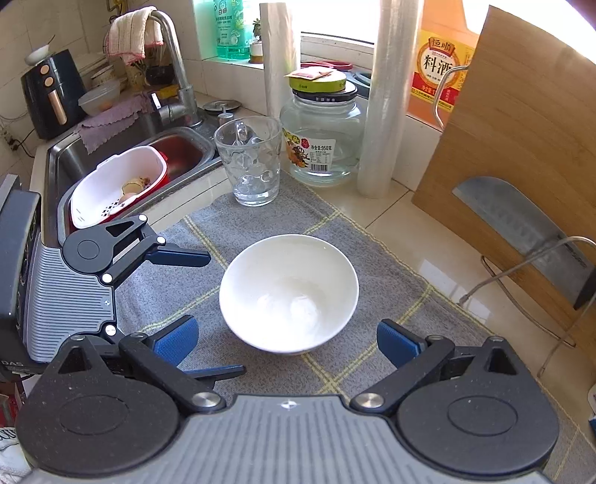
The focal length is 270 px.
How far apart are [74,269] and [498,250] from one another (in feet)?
1.184

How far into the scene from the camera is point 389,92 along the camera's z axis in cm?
25.0

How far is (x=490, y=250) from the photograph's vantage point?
0.225 meters

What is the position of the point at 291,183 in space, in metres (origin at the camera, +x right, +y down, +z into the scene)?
(0.005, -0.101, 0.384)

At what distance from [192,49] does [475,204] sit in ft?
2.507

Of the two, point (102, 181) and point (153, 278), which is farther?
point (102, 181)

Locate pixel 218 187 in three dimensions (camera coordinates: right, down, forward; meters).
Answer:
(-0.101, -0.099, 0.391)

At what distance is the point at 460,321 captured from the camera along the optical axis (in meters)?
0.245

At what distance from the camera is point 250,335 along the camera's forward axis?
20.8 cm

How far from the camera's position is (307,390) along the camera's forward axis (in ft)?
0.718

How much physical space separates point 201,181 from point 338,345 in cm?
30.8

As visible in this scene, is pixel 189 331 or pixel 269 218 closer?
pixel 189 331

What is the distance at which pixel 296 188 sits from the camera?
37.6 cm

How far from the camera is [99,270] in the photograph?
0.160 m

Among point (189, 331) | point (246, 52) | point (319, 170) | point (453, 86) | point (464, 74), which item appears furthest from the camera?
point (246, 52)

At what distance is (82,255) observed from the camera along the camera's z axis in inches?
6.18

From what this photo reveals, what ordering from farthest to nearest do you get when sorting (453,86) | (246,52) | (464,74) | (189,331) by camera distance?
(246,52) > (453,86) > (464,74) > (189,331)

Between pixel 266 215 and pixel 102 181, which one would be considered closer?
pixel 266 215

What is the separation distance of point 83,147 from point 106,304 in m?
0.854

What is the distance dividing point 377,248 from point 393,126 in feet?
0.477

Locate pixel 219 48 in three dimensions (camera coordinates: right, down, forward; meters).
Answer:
(-0.174, -0.520, 0.542)

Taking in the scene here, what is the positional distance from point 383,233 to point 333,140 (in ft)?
0.421

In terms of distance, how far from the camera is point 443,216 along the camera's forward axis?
10.09 inches
